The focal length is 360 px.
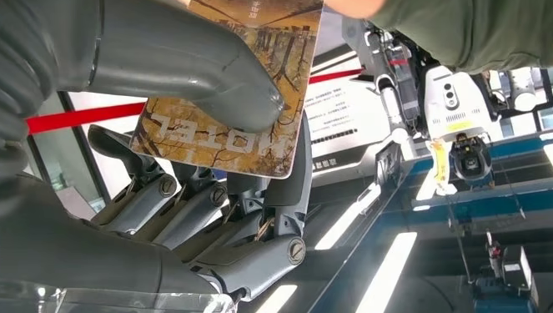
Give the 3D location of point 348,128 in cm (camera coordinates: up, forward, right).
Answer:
(49.9, 662.5, 131.4)

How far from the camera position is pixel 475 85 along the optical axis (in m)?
1.672

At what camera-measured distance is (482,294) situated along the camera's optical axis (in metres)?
1.855

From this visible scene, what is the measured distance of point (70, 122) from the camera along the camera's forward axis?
3.654ft

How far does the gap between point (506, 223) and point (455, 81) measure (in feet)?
6.806

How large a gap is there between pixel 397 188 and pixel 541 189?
6.723ft

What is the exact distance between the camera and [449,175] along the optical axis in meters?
1.840

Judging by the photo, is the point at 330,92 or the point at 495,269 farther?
the point at 330,92

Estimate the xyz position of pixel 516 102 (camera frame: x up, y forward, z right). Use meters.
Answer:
(0.264, 1.759, 1.174)

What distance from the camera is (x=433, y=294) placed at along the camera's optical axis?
2770mm

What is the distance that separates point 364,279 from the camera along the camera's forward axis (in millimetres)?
3329

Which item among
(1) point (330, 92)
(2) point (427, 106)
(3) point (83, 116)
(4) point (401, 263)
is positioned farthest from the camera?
(1) point (330, 92)

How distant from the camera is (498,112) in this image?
5.713 feet

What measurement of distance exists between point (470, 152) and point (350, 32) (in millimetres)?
1862

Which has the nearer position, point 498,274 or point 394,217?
point 498,274

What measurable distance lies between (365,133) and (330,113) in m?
0.744

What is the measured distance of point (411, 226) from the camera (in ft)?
12.259

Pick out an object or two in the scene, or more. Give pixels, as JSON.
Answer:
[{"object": "room key card", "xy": [294, 45]}]
